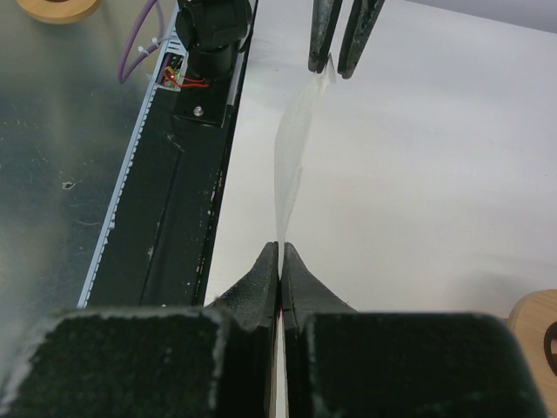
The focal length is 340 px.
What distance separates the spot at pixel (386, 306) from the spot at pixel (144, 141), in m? 0.396 m.
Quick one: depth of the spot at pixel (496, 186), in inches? 21.0 in.
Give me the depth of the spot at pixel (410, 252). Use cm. 47.5 cm.
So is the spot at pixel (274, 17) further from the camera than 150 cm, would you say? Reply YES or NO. NO.
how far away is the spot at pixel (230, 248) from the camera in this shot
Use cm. 44.3 cm.
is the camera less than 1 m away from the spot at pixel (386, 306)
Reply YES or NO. YES.
